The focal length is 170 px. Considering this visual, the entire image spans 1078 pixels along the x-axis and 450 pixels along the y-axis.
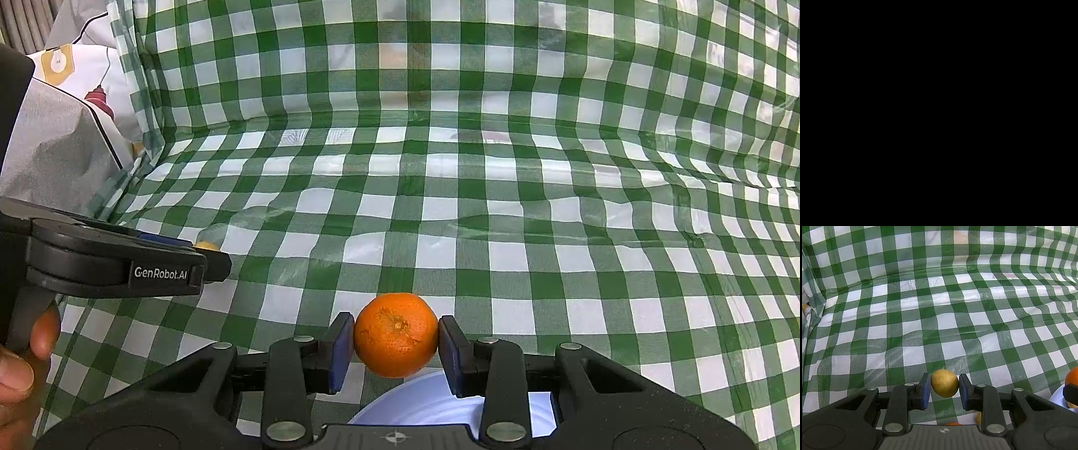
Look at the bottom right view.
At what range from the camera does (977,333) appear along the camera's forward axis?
0.929ft

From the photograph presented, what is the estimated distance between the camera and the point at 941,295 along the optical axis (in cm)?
33.3

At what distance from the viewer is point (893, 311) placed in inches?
12.21

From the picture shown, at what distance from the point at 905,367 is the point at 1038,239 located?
43.1 cm

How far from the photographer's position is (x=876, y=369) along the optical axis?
24.0 cm

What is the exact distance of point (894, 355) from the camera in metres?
0.254

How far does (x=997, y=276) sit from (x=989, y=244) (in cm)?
7.9

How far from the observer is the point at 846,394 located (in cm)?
21.3

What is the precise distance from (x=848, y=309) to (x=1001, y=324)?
0.982ft

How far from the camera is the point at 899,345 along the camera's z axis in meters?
0.265

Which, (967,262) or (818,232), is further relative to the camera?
(967,262)

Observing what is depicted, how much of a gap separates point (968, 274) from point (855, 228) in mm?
264

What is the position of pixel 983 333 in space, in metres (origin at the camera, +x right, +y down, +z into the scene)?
(0.073, -0.008, 0.284)

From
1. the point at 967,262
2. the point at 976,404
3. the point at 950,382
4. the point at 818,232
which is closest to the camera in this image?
the point at 976,404

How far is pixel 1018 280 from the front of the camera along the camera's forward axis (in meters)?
0.364

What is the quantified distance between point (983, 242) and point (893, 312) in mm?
249

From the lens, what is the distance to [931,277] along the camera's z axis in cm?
36.4

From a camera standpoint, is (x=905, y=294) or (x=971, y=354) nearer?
(x=971, y=354)

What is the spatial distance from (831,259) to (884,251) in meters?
0.118

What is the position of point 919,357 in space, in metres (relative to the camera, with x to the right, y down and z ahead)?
(-0.031, 0.030, 0.255)

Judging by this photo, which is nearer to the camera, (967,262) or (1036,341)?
(1036,341)

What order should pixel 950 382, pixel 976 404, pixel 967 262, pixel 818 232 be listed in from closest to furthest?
pixel 976 404 < pixel 950 382 < pixel 818 232 < pixel 967 262

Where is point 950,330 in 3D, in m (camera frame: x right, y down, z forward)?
(0.018, -0.013, 0.287)
